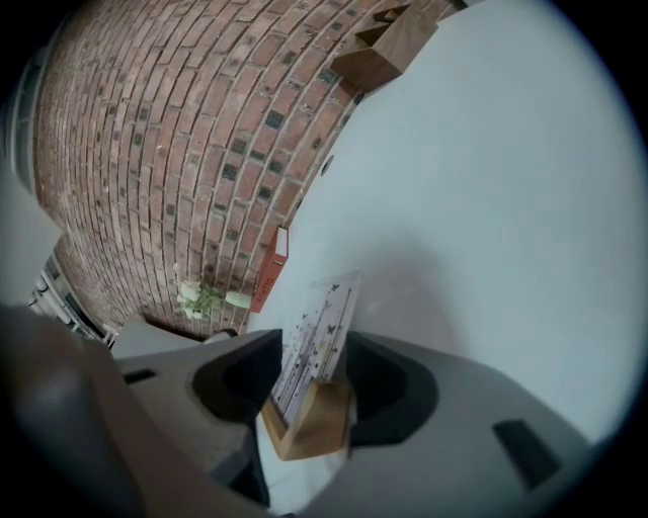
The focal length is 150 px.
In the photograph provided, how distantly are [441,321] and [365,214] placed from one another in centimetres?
11.3

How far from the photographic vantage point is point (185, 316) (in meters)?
0.675

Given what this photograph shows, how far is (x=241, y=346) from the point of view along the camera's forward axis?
0.206ft

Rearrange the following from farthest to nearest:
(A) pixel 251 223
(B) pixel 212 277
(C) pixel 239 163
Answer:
(B) pixel 212 277 > (A) pixel 251 223 > (C) pixel 239 163

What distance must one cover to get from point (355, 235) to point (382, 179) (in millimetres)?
62

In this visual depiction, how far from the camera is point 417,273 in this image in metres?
0.080

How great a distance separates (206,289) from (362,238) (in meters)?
0.604

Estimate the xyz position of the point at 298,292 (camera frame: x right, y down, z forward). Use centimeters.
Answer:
(-3.0, 5.4, 23.5)

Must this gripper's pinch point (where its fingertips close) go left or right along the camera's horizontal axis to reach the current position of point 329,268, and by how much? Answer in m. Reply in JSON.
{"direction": "right", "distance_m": 0.021}

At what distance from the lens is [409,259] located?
8.7 cm

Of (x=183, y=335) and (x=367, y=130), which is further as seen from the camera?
(x=183, y=335)

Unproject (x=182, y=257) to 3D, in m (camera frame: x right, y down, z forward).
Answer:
(-0.516, -0.003, 0.476)

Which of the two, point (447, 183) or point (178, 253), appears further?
point (178, 253)

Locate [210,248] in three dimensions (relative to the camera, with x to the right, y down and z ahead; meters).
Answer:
(-0.380, -0.035, 0.479)

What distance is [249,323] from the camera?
0.624m

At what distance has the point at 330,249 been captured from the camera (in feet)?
0.608

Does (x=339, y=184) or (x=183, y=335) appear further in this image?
(x=183, y=335)

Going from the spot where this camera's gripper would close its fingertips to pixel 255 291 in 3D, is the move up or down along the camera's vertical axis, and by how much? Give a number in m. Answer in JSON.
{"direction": "down", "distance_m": 0.048}

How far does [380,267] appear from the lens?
0.353 ft

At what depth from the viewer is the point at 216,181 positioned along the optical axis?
1.185 ft

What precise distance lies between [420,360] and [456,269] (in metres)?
0.046

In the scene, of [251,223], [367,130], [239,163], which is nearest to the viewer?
[367,130]

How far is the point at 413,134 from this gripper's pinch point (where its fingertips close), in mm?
197

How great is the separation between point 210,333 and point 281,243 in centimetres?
87.3

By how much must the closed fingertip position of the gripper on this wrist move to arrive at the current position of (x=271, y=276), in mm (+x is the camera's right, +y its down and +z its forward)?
(-109, -6, 273)

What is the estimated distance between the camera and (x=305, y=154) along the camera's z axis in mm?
363

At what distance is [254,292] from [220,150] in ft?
1.381
